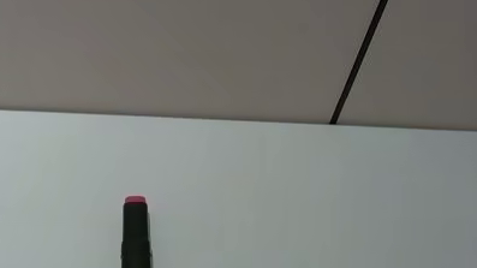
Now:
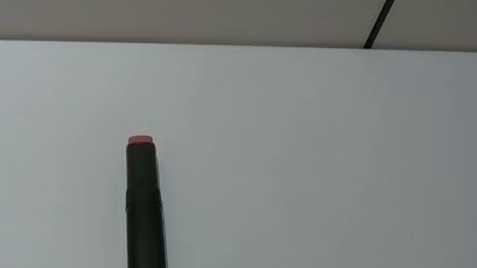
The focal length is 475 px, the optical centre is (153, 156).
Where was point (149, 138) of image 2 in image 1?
[142, 199]
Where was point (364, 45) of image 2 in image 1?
[330, 120]
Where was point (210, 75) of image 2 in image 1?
[198, 143]
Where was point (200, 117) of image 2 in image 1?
[187, 179]
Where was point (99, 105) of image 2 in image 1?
[102, 167]
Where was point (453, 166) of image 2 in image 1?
[404, 226]
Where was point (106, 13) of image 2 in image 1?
[110, 90]
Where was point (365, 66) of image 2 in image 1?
[331, 138]
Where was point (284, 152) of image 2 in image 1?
[258, 211]
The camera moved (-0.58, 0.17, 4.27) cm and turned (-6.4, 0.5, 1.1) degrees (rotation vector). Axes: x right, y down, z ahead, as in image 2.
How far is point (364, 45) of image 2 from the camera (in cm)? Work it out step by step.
Same point in image 1: (330, 120)
Lens distortion: small
With the camera's turn undone = (330, 120) rotated by (6.4, -0.5, -1.1) degrees = (327, 63)
Disparity in x = 327 - 364 = -37 px
Pixels from centre = 327 - 153 = 174 px
Depth = (focal length · move right - pixels from centre · move ahead) / disparity = (475 · (-0.58) - 174 · 4.27) / (-37) = (-275.5 - 742.98) / (-37) = -1018.48 / (-37) = 27.5 cm
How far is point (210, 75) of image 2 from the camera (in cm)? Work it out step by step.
Same point in image 1: (198, 143)
Lens distortion: small
With the camera's turn undone = (198, 143) rotated by (6.4, -0.5, -1.1) degrees = (193, 89)
Disparity in x = 193 - 210 = -17 px
Pixels from centre = 193 - 153 = 40 px
Depth = (focal length · move right - pixels from centre · move ahead) / disparity = (475 · (-0.58) - 40 · 4.27) / (-17) = (-275.5 - 170.8) / (-17) = -446.3 / (-17) = 26.3 cm
